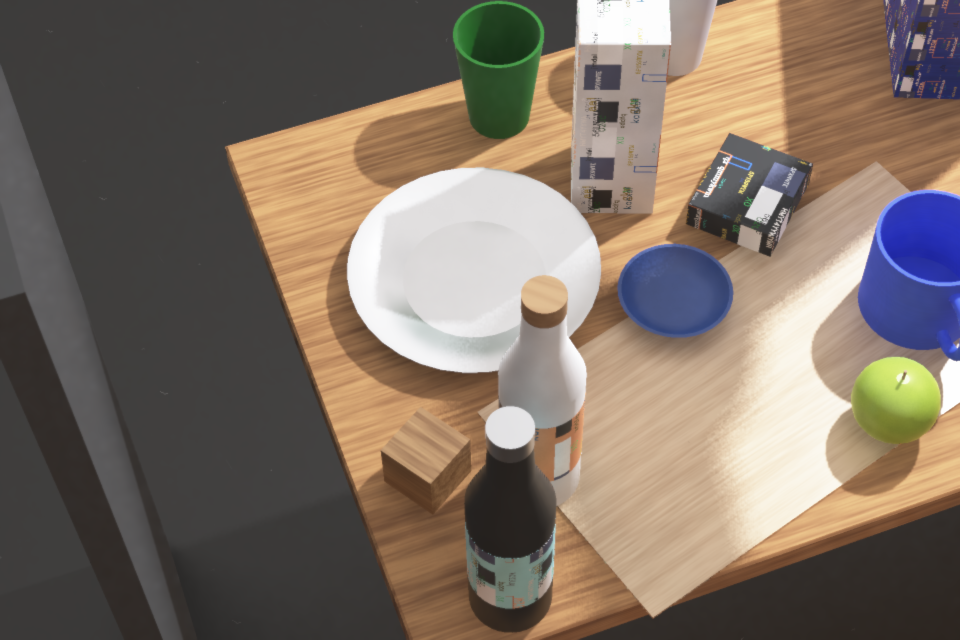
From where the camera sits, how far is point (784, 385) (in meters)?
1.342

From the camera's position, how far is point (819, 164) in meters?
1.468

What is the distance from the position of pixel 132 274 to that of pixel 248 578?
46.1 cm

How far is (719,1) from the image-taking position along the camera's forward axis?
2466 mm

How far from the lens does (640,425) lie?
4.343 feet

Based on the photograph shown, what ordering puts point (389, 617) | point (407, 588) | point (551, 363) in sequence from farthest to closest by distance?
point (389, 617), point (407, 588), point (551, 363)

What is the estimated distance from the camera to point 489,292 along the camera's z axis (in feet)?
4.573

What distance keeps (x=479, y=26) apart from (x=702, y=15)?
0.187m

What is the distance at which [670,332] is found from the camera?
1360 millimetres

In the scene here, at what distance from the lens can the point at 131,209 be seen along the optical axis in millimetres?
2270

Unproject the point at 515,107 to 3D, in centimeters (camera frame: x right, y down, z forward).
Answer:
(3.0, -17.7, 145.4)

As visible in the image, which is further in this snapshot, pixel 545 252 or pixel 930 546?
pixel 930 546

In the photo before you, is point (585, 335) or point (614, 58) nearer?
point (614, 58)

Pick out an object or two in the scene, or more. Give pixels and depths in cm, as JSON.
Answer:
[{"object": "box", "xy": [749, 194], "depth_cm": 141.3}, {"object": "bottle", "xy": [510, 528], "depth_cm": 111.1}]

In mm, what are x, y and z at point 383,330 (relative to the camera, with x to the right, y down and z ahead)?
(-75, 8, 1357)

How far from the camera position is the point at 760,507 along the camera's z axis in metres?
1.282

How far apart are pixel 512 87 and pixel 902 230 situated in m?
0.333

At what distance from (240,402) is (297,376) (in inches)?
2.99
